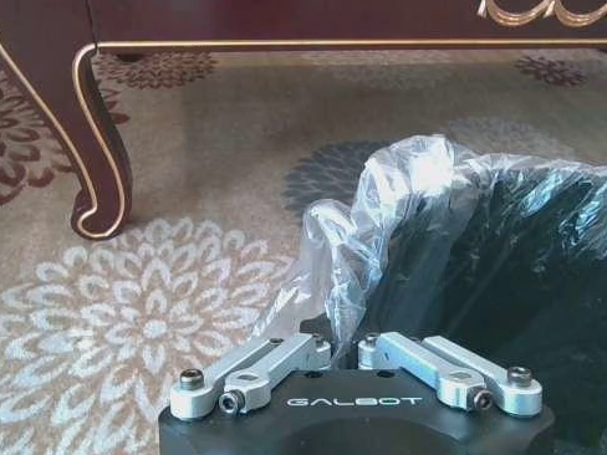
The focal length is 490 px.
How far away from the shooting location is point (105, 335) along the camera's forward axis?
65.4 centimetres

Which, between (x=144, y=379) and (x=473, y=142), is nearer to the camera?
(x=144, y=379)

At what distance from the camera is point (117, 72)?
1.23 metres

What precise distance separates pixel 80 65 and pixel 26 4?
0.276ft

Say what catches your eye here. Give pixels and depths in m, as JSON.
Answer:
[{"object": "curved table leg", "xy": [88, 122], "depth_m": 0.656}]

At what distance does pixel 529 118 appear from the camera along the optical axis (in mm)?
1199

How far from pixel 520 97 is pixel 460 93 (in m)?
0.17

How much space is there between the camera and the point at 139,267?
746mm

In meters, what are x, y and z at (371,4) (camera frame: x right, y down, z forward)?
(0.088, -0.289, 0.625)

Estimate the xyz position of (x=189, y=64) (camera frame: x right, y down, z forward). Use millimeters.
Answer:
(-302, -436, 1298)

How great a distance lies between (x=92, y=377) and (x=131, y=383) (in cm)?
4.9

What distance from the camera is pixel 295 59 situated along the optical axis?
4.511 feet

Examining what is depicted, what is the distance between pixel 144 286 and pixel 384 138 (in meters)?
0.61

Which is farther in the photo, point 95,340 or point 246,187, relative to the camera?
point 246,187

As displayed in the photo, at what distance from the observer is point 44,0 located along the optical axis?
0.55 m

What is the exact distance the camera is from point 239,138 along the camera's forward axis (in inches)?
40.92

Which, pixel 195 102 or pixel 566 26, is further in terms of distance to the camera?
pixel 195 102

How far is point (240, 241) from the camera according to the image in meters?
0.80
